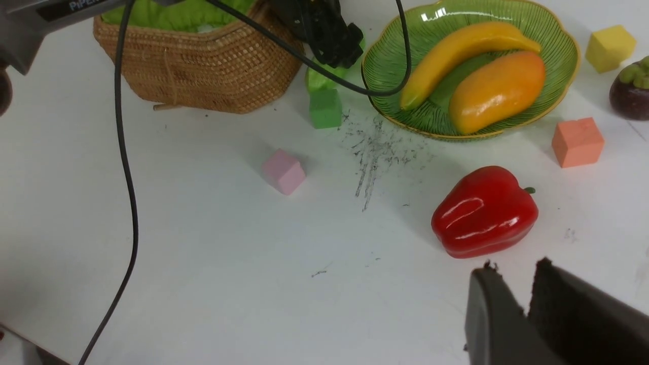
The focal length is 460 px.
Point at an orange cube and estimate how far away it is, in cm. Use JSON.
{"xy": [578, 140], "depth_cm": 46.8}
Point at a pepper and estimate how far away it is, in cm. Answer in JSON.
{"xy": [485, 216], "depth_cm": 41.2}
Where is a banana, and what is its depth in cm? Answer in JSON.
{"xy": [485, 37], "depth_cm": 55.2}
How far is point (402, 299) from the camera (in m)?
0.449
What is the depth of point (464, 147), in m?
0.537
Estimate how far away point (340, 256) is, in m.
0.491
